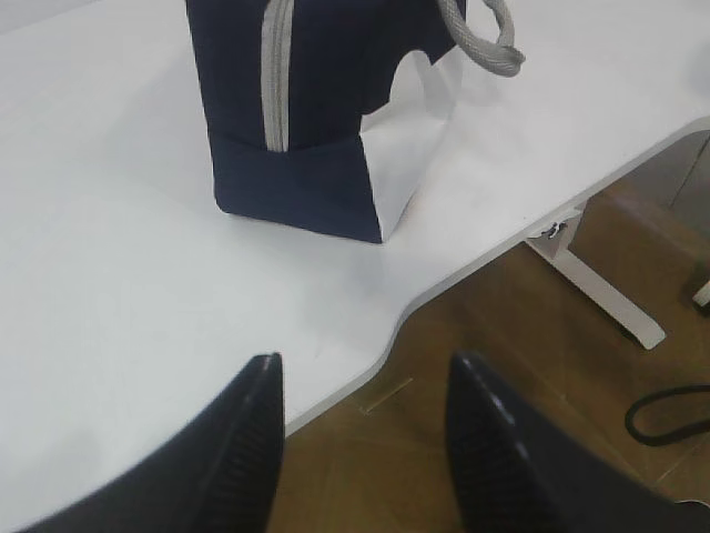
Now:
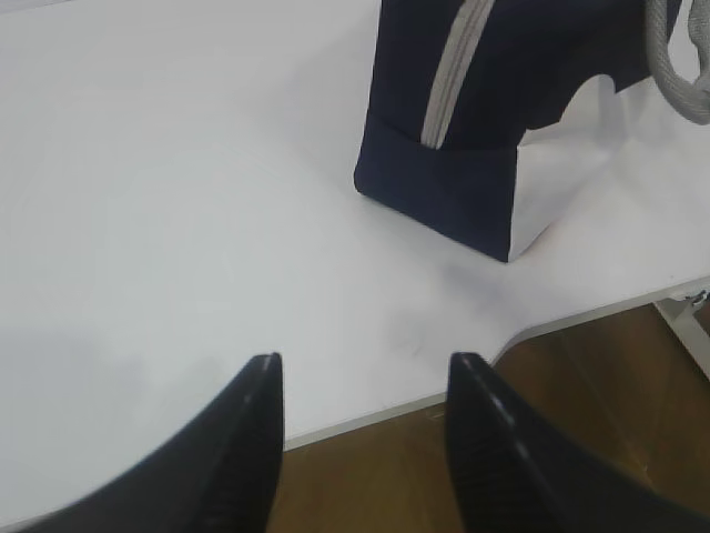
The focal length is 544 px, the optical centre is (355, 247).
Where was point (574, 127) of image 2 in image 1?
[404, 104]
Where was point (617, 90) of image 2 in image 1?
[432, 62]
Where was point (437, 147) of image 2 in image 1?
[284, 150]
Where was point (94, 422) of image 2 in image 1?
out of view
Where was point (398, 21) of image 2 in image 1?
[210, 37]
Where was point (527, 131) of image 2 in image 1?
[363, 117]
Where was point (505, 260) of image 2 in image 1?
[380, 241]
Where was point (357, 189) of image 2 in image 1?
[223, 209]
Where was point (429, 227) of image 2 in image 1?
[303, 228]
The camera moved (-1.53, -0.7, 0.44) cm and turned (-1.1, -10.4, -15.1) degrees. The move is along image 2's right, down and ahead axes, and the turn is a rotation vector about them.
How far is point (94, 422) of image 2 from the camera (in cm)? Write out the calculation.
Match in image 1: out of view, so can't triangulate
Estimated depth ≈ 34.5 cm
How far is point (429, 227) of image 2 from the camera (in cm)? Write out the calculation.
Match in image 1: (303, 228)
Lens distortion: small
Without the rotation = (303, 228) rotated by (1.1, 10.4, 15.1) degrees = (409, 218)
Disparity in x = 409 - 429 = -20 px
Pixels from centre = 409 - 355 = 54 px
Depth = (focal length × move right - pixels from centre × move ahead) / disparity = (544 × (-1.53) - 54 × 0.44) / (-20) = (-832.32 - 23.76) / (-20) = -856.08 / (-20) = 42.8 cm
